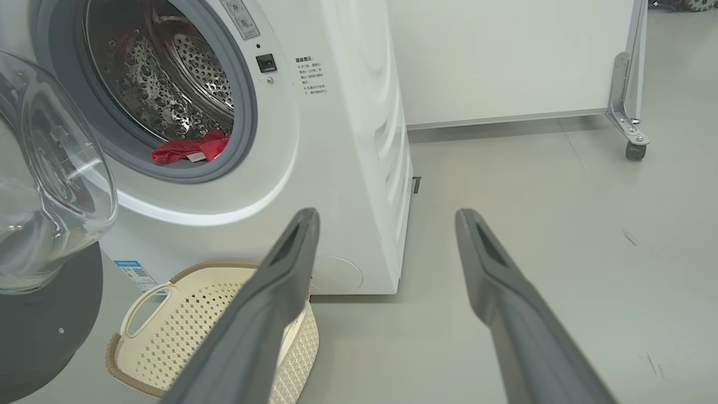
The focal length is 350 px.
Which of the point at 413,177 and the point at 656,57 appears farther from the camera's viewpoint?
the point at 656,57

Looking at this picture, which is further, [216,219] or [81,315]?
[216,219]

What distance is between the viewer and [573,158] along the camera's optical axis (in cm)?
92.9

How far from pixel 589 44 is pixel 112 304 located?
1341mm

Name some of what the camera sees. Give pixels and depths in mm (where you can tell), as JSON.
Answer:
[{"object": "white washing machine", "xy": [346, 109], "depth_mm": 447}, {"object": "cream basket", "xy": [204, 329]}]

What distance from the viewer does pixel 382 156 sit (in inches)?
23.39

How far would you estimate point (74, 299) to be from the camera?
1.342 feet

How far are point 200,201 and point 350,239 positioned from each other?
0.857 ft

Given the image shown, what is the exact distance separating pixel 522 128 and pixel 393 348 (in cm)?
85.5

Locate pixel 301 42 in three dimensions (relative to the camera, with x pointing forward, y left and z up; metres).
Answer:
(0.406, 0.065, 0.181)

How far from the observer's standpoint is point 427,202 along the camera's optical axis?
907 mm

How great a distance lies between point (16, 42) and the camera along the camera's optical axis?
1.606ft

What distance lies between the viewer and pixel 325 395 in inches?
21.61

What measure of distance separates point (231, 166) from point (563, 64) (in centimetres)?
87.7

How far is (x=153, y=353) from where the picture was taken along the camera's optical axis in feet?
1.882

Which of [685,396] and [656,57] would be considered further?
[656,57]

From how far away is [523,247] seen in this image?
2.355 ft

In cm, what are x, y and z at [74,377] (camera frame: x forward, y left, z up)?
(68.5, 56.5, -34.8)
